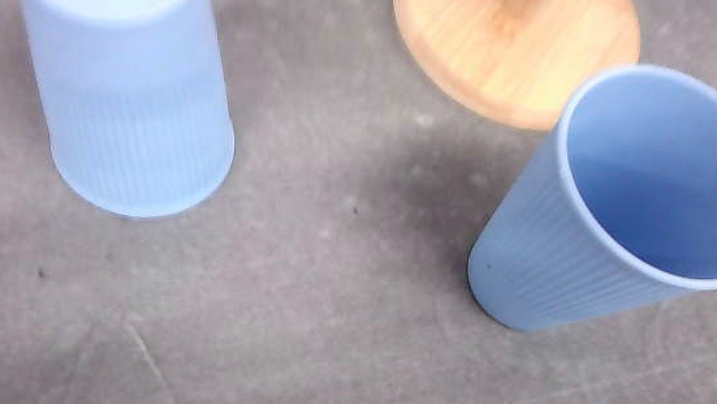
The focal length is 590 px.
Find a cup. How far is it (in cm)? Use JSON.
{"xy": [613, 220], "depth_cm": 27.7}
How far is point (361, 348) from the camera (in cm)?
27.3
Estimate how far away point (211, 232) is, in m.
0.278
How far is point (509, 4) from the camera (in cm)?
33.9
